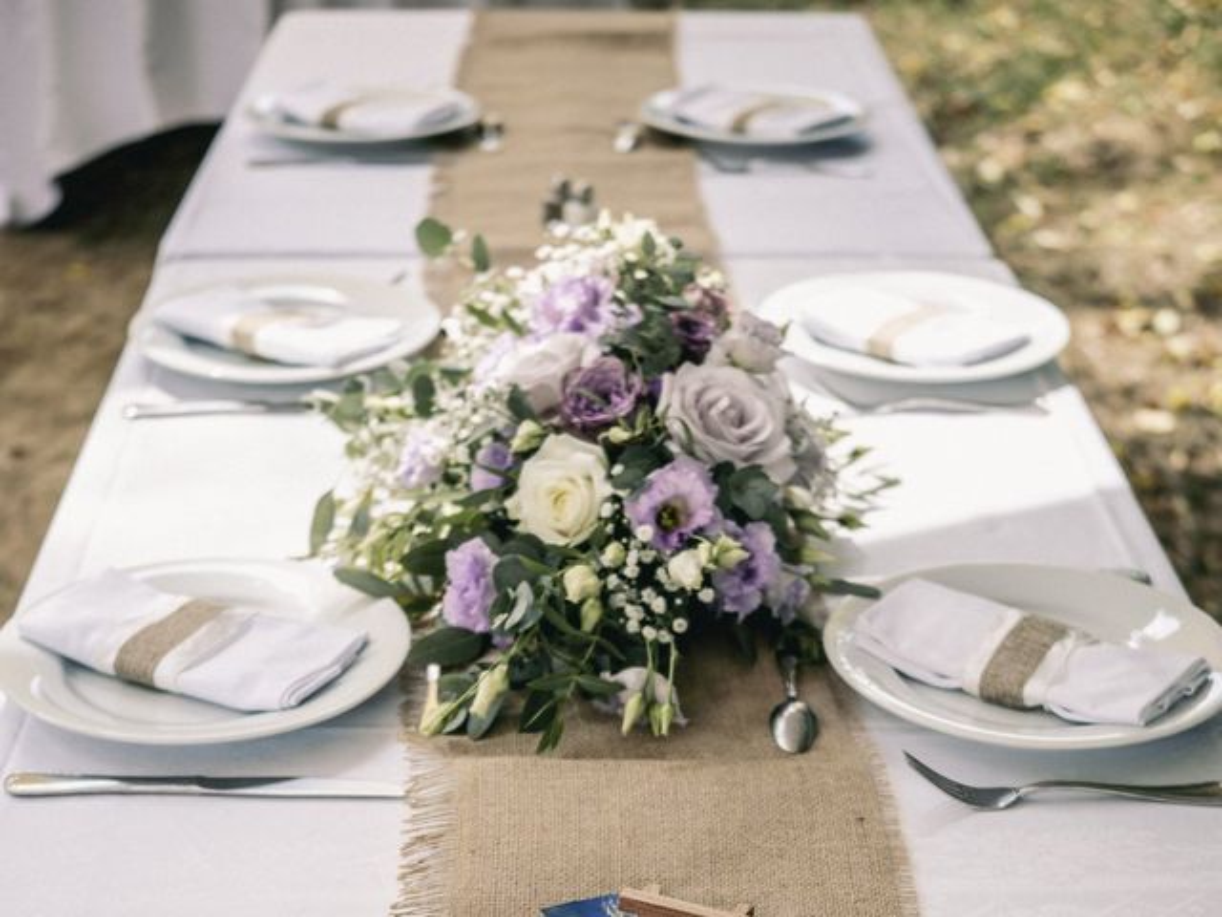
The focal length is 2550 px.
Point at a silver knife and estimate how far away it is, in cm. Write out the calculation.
Location: (210, 407)
Opposite edges: (123, 411), (308, 405)
Apparent size = √((308 - 123)² + (411 - 405)²) = 185 px
Real size ≈ 15.4 cm
Distance from the camera = focal length × real size / apparent size = 2550 × 15.4 / 185 = 212.3 cm
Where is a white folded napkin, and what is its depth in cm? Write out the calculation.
Location: (1022, 656)
Opposite edges: (858, 618), (1190, 694)
Apparent size = √((1190 - 858)² + (694 - 618)²) = 341 px
Real size ≈ 22.8 cm
Distance from the camera = focal length × real size / apparent size = 2550 × 22.8 / 341 = 170.5 cm
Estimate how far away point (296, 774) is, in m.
1.654
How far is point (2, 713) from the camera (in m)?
1.698
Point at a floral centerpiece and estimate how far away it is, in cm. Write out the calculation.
Location: (587, 484)
Opposite edges: (375, 593), (776, 375)
Apparent size = √((776 - 375)² + (593 - 375)²) = 456 px
Real size ≈ 31.4 cm
Distance from the camera = focal length × real size / apparent size = 2550 × 31.4 / 456 = 175.6 cm
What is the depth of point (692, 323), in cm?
179.6
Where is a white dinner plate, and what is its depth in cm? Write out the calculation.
Location: (925, 291)
Opposite edges: (760, 314), (1066, 329)
Apparent size = √((1066 - 760)² + (329 - 314)²) = 306 px
Real size ≈ 27.3 cm
Distance from the camera = focal length × real size / apparent size = 2550 × 27.3 / 306 = 227.5 cm
